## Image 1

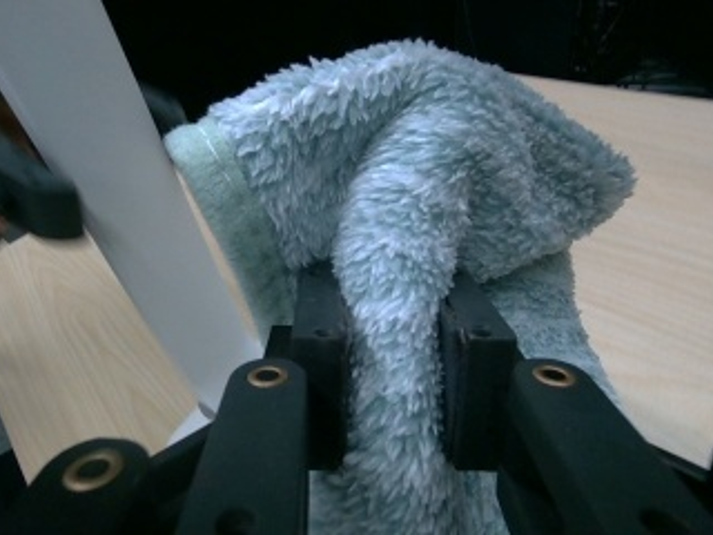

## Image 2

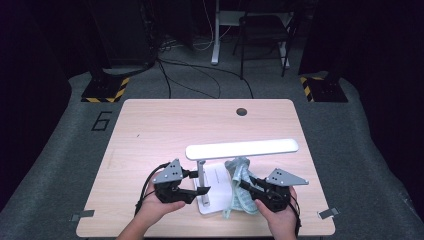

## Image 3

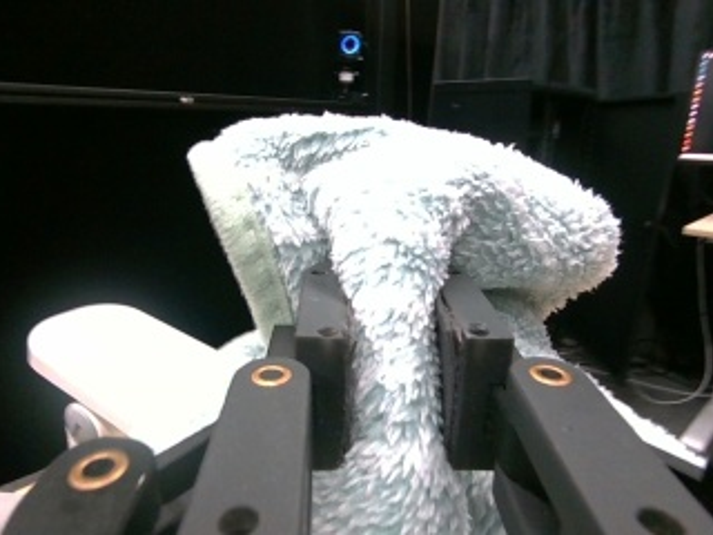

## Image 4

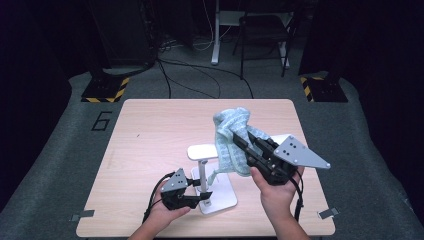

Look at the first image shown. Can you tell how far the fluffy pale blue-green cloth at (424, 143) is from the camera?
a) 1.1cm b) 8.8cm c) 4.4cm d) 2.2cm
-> b) 8.8cm
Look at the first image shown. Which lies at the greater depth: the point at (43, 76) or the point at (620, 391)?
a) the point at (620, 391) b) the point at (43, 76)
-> a) the point at (620, 391)
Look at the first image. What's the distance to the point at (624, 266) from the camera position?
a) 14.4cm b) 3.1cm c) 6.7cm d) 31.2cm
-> d) 31.2cm
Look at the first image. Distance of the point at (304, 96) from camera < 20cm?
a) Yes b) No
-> a) Yes
